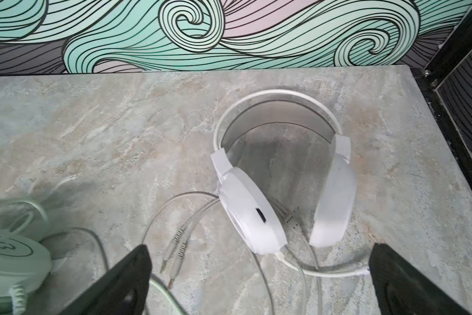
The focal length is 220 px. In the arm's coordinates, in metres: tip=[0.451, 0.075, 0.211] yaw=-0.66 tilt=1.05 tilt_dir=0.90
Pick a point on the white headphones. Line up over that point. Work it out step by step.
White headphones: pixel (245, 203)
Spot straight below the gripper: (256, 275)
Error right in the picture ~ -0.010 m
Error up in the picture ~ 0.053 m
Picture right, in the arm's axes = (cos(yaw), sin(yaw)) = (cos(-0.66), sin(-0.66)) = (0.790, -0.613)
Picture up, in the arm's axes = (-sin(yaw), cos(yaw)) = (0.613, 0.790)
Move = error right * picture right + error up * picture up = -0.010 * (0.790, -0.613) + 0.053 * (0.613, 0.790) = (0.025, 0.048) m
Goal = tip + move = (0.451, 0.075) + (0.025, 0.048) = (0.476, 0.123) m
Distance to move = sqrt(0.025**2 + 0.048**2) = 0.054 m
Lined up before the move (within 0.02 m)? 0.054 >= 0.02, so no
